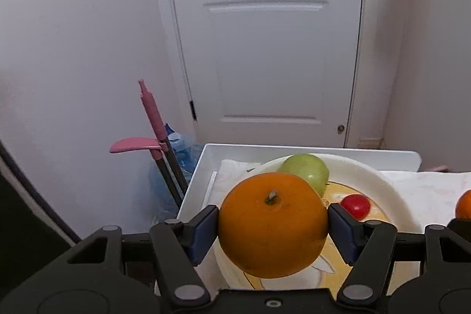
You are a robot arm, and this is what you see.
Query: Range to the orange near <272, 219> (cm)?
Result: About 12.7 cm.
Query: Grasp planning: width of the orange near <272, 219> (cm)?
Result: About 5.4 cm, judging by the image.
